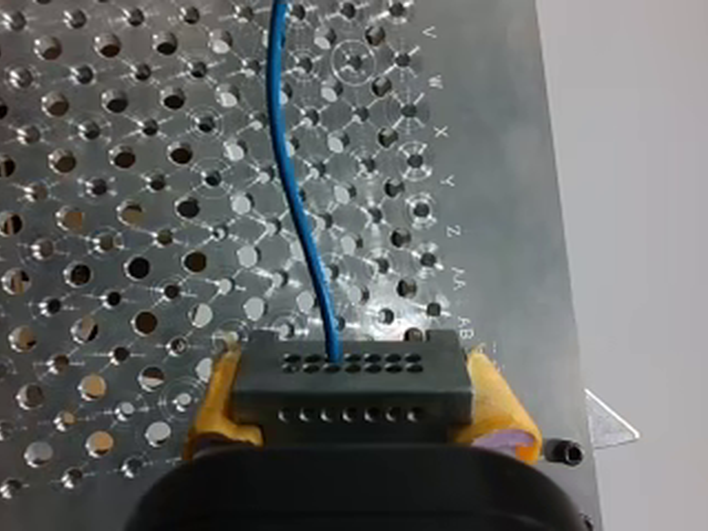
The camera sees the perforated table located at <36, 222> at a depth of 230 mm.
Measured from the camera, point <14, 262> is 228 mm away.
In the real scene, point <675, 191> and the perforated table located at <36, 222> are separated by 273 mm, point to point.
